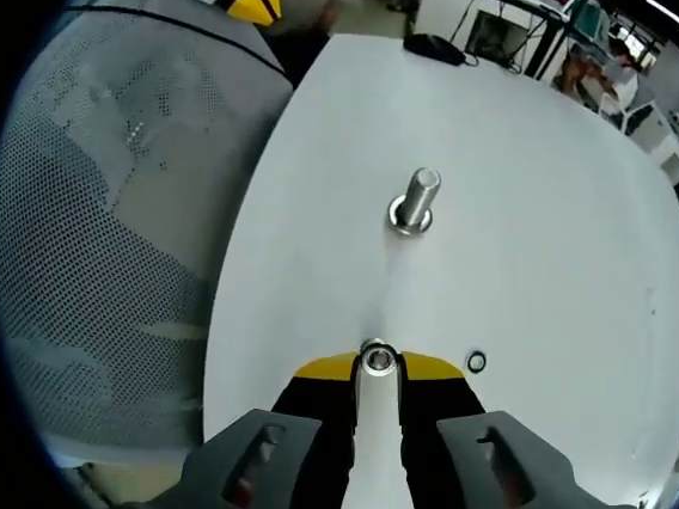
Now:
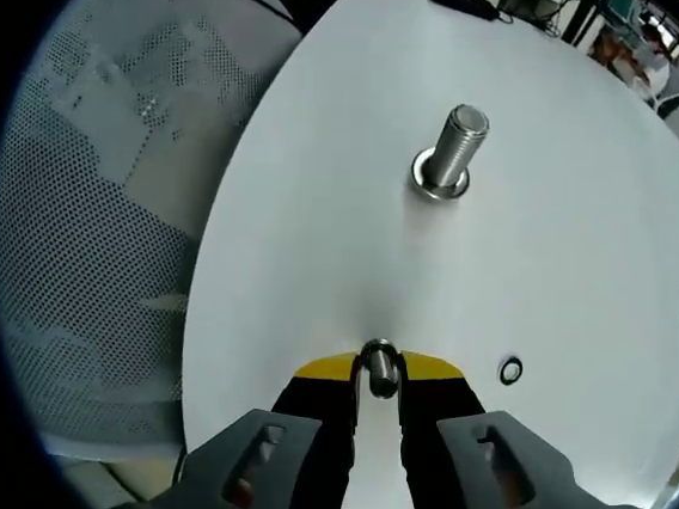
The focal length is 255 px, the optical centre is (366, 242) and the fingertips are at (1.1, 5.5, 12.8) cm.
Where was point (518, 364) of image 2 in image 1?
[482, 356]
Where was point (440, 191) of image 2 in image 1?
[410, 228]
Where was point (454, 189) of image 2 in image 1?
[420, 226]
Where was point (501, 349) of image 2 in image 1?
[468, 345]
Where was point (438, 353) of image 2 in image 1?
[431, 352]
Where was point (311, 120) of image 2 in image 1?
[307, 172]
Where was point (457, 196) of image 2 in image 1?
[423, 231]
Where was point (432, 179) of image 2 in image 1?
[403, 219]
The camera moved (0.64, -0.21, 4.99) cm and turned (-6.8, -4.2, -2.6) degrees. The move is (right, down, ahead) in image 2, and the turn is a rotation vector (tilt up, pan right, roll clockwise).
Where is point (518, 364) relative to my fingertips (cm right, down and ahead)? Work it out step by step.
Same point in image 1: (482, 356)
Lens distortion: too large to triangulate
Depth by eye ≈ 13.1 cm
Right of the camera ≈ 10.0 cm
Down from the camera ≈ 8.0 cm
Offset = (right, down, depth) - fingertips = (10.0, 8.0, 13.1) - (1.1, 5.5, 12.8) = (8.9, 2.5, 0.3) cm
Between the fingers? no
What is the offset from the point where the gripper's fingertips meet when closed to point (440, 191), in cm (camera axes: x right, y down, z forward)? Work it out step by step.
Same point in image 1: (410, 228)
Lens distortion: small
Corrected for the turn = (410, 228) rotated by (6.8, 4.2, 2.6) degrees = (432, 199)
Disparity in x = 432 - 440 = -8 px, too small to triangulate
Depth by eye ≈ 14.3 cm
Right of the camera ≈ 4.4 cm
Down from the camera ≈ -3.0 cm
Offset = (right, down, depth) - fingertips = (4.4, -3.0, 14.3) - (1.1, 5.5, 12.8) = (3.3, -8.5, 1.5) cm
Between the fingers? no
